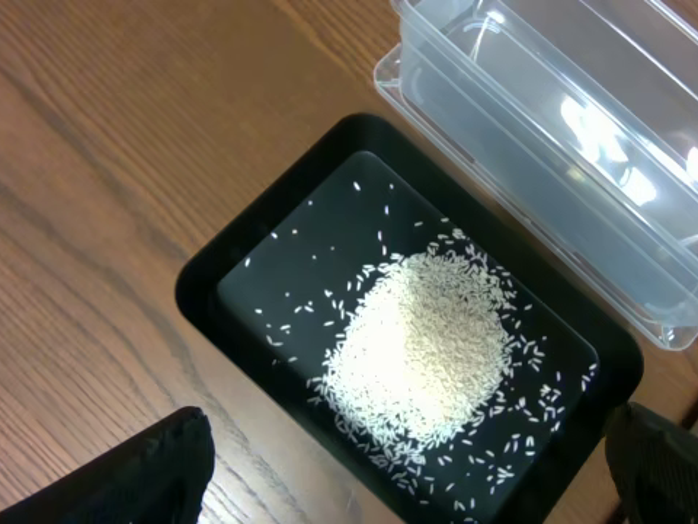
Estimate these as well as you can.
depth of the black tray seen at (252, 267): 13.2 in
left/right shift for the black tray seen at (252, 267): left: 4.3 in
